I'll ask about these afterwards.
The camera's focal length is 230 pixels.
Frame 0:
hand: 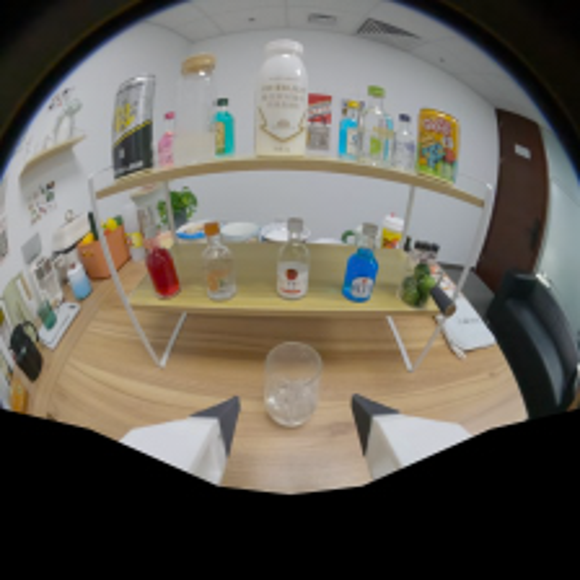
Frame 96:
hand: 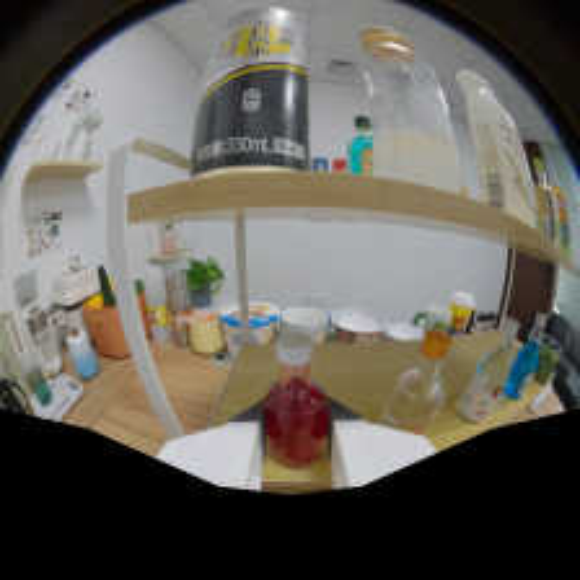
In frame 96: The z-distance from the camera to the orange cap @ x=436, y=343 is 102 millimeters.
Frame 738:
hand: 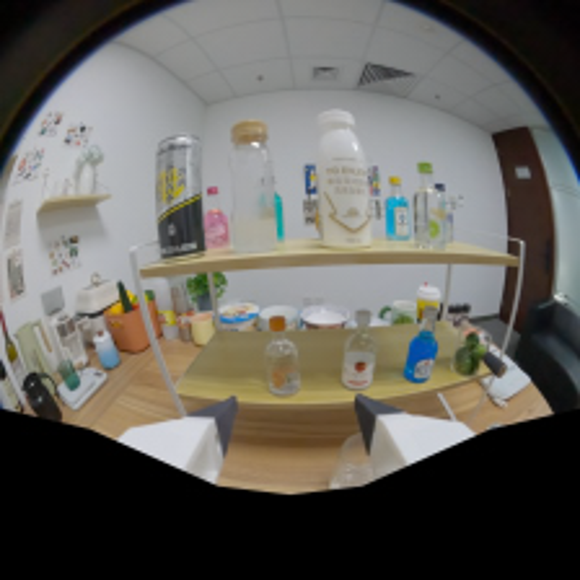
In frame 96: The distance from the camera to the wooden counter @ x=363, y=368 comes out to 236 millimeters.
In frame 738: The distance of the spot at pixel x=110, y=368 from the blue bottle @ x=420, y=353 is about 810 millimeters.
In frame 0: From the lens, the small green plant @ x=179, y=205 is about 1240 millimeters away.
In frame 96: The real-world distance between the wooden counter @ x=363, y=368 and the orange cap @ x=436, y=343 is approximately 147 millimeters.
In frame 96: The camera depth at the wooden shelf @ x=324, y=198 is 62 millimeters.
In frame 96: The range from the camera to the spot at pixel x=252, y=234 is 1832 millimeters.
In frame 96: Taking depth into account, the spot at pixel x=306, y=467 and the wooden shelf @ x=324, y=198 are 157 millimeters apart.
